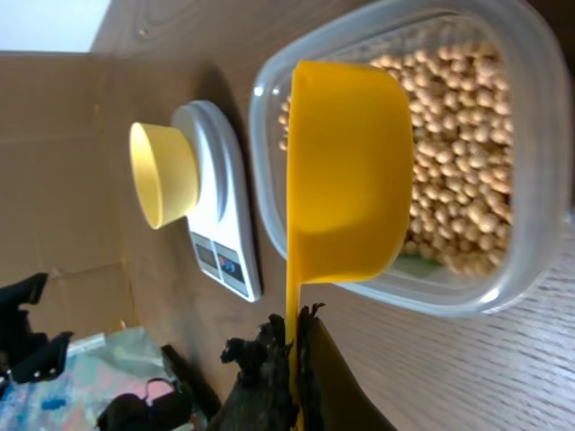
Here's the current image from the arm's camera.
(1) The point at <512, 85> — depth (centimetres)? Tell me briefly.
Solution: Seen from the camera, the point at <512, 85> lies at a depth of 11.0 cm.
(2) How far into the scene is the point at <439, 119>, counting from the camera (centimetres)? Tell me briefly.
Solution: In camera coordinates, the point at <439, 119> has a depth of 16.2 cm.
(3) Please compute the straight-line distance between the point at <512, 85> and the point at <403, 341>. (Unit: centimetres) Tell me briefly.
Solution: A string stretched from the point at <512, 85> to the point at <403, 341> would measure 19.9 cm.
